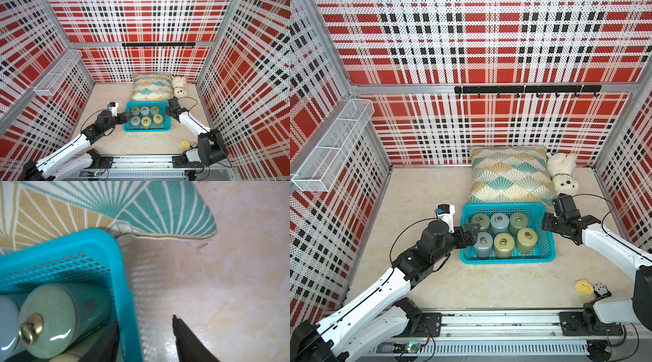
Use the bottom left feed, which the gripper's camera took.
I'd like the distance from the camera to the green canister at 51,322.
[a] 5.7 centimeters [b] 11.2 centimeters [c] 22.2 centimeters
[b]
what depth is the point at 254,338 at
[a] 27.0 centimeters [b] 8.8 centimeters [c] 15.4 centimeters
[c]
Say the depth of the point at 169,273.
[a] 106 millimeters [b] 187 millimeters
[b]
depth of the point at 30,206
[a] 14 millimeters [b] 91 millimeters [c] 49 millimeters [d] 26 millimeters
[b]
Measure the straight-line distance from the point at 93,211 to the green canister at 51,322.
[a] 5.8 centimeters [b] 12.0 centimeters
[b]
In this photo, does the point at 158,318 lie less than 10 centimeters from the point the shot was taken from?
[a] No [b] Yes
[a]
